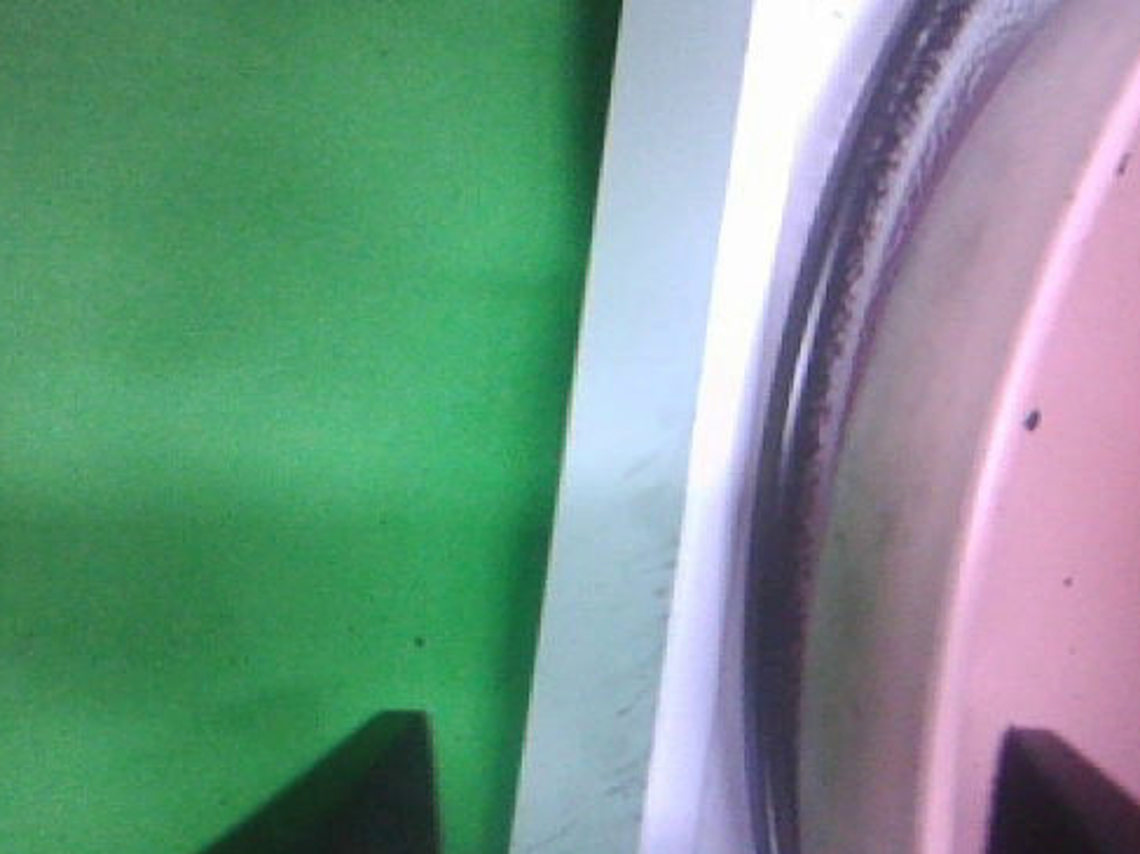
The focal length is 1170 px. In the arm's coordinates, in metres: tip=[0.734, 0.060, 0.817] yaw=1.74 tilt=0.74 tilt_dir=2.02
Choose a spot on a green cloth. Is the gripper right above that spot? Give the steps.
Green cloth: pixel (258, 335)
Where the gripper would land: (729, 802)
Offset right in the picture ≈ -0.024 m
Offset up in the picture ≈ 0.046 m
Picture right, in the arm's axes = (cos(yaw), sin(yaw)) = (cos(1.74), sin(1.74)) = (-0.168, 0.986)
Picture up, in the arm's axes = (-sin(yaw), cos(yaw)) = (-0.986, -0.168)
Move = offset right * picture right + offset up * picture up = -0.024 * (-0.168, 0.986) + 0.046 * (-0.986, -0.168) = (-0.041, -0.031) m
Goal = tip + move = (0.734, 0.060) + (-0.041, -0.031) = (0.693, 0.029) m
Distance to move = sqrt((-0.041)^2 + (-0.031)^2) = 0.051 m
Lined up (within 0.02 m)? 0.051 >= 0.02, so no
